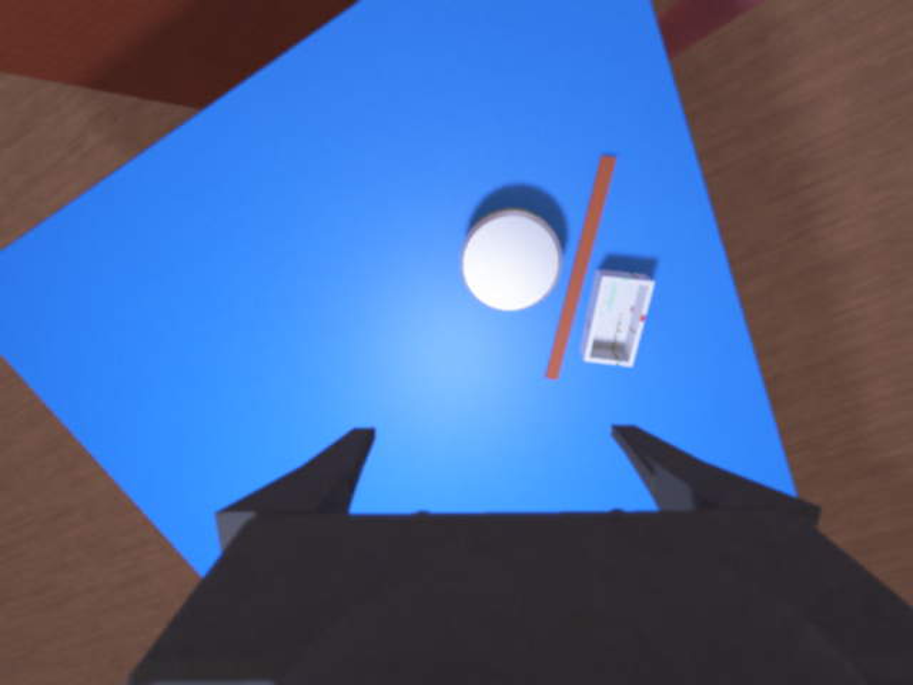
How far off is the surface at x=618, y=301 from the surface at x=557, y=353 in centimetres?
About 7.3 cm
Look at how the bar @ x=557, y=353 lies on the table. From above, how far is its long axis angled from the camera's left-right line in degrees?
About 82 degrees
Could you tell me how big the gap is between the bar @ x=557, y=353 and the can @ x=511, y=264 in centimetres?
About 1.4 cm
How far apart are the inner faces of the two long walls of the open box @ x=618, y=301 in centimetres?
About 3.5 cm
